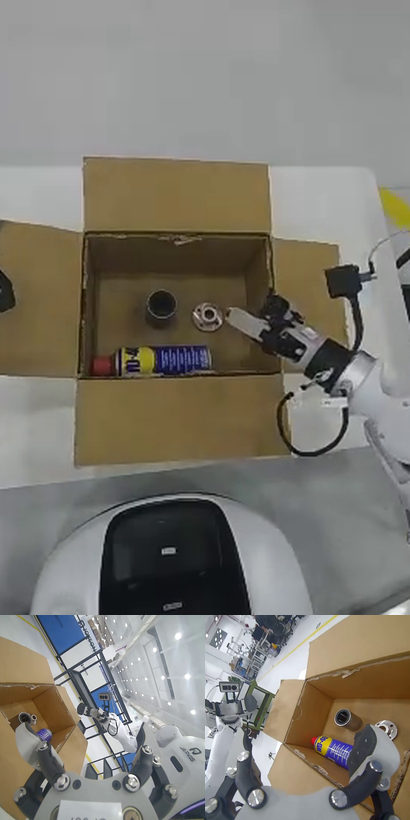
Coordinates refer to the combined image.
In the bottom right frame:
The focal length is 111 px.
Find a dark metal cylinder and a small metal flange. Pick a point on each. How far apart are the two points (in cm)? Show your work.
Dark metal cylinder: at (348, 719), depth ~ 30.3 cm
Small metal flange: at (388, 728), depth ~ 26.6 cm
Difference in the image plane ~ 8.8 cm
Depth difference = 30.3 - 26.6 = 3.7 cm
Total distance = sqrt(difference in the image plane**2 + depth difference**2) = sqrt(8.8**2 + 3.7**2) = 9.5 cm
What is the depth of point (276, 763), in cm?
34.5
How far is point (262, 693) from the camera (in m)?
1.880
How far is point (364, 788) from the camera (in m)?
0.061
